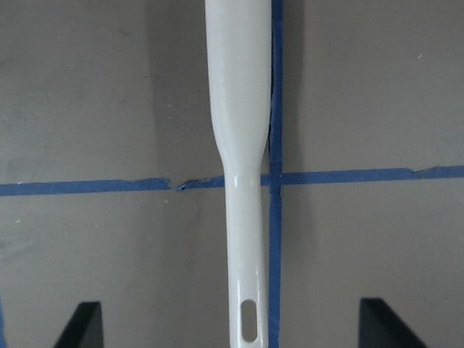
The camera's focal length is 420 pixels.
the brush handle at (238, 14) left/right from fingers ... right by 12 mm
camera-to-brush handle at (238, 14) distance ... 248 mm
Hand cam up/down from the gripper axis for the brush handle at (238, 14) ... up
